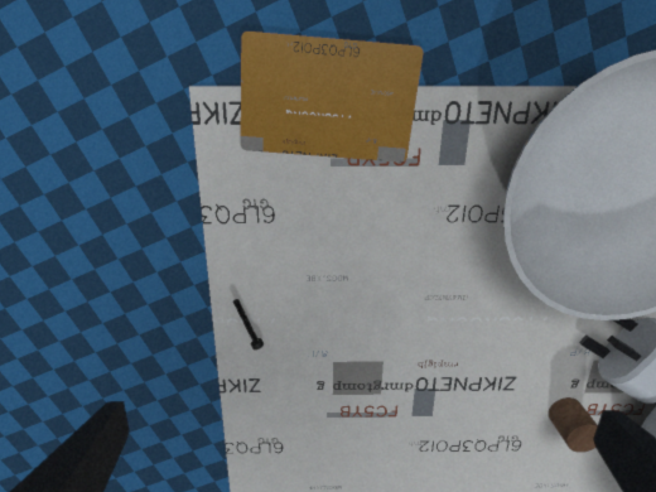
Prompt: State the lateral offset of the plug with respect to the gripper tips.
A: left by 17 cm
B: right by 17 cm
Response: B

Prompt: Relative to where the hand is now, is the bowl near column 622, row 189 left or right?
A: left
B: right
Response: B

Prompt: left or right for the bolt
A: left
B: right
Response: A

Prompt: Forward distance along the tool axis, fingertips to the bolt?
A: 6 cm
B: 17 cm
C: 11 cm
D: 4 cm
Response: B

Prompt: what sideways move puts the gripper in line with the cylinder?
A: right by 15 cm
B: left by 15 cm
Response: A

